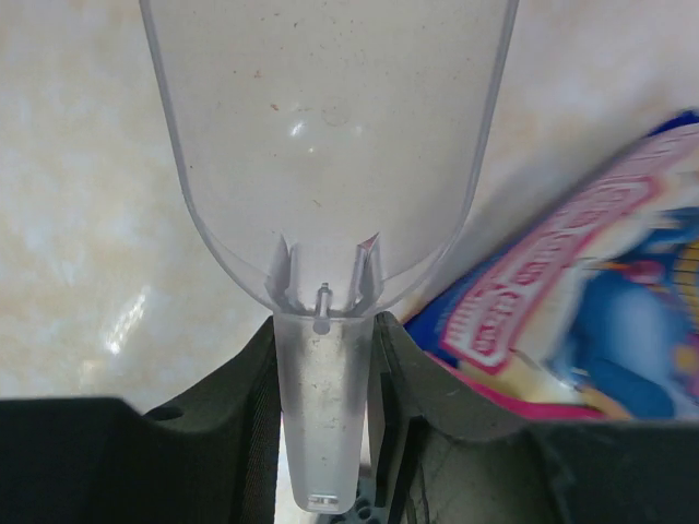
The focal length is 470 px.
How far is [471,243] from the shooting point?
35.7 centimetres

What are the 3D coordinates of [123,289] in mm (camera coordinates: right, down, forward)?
(-142, 17, 291)

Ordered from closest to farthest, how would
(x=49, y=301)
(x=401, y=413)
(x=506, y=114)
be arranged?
(x=401, y=413) → (x=49, y=301) → (x=506, y=114)

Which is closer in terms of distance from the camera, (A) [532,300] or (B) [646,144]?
(A) [532,300]

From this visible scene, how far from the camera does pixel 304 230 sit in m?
0.119

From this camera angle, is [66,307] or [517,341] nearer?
[517,341]

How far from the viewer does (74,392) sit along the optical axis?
0.295 metres

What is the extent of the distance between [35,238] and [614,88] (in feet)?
1.366

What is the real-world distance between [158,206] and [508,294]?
0.218 metres

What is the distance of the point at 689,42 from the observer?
376mm

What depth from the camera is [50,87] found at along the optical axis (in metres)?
0.257

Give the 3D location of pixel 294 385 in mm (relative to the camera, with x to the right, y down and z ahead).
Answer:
(-15, 33, 126)

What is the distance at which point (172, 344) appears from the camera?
1.006ft

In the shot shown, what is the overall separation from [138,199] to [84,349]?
4.02 inches

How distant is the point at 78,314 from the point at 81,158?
96mm

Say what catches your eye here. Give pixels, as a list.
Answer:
- clear scoop [326,164]

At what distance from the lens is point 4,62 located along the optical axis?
0.248 meters

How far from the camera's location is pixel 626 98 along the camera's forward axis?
0.370 m
